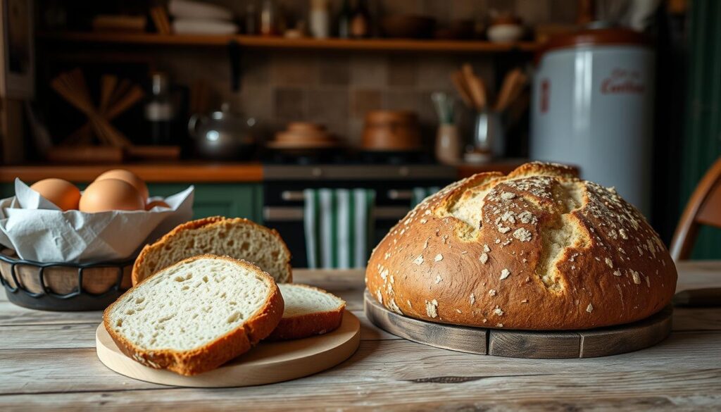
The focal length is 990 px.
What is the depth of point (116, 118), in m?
3.316
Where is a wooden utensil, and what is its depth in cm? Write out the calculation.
Location: (101, 113)
Endpoints: (58, 75), (131, 144)
Span in the image = √((131 - 58)² + (144 - 75)²) = 100 px
Real span ≈ 32.4 cm
Distance = focal length × real span / span in the image = 990 × 32.4 / 100 = 320.8 cm
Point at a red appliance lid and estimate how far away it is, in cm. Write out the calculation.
Location: (596, 39)
Endpoints: (541, 48), (646, 36)
Span in the image = √((646 - 541)² + (48 - 36)²) = 106 px
Real span ≈ 32.0 cm
Distance = focal length × real span / span in the image = 990 × 32.0 / 106 = 298.9 cm
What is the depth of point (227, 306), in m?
1.562
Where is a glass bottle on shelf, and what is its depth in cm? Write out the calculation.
Location: (159, 110)
Endpoints: (159, 72), (160, 144)
Span in the image = √((160 - 159)² + (144 - 72)²) = 72 px
Real span ≈ 23.2 cm
Distance = focal length × real span / span in the image = 990 × 23.2 / 72 = 319.0 cm
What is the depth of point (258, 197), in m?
2.936
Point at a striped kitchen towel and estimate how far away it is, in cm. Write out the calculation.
Location: (338, 227)
Endpoints: (332, 267), (343, 189)
Span in the image = √((343 - 332)² + (267 - 189)²) = 79 px
Real span ≈ 22.8 cm
Distance = focal length × real span / span in the image = 990 × 22.8 / 79 = 285.7 cm
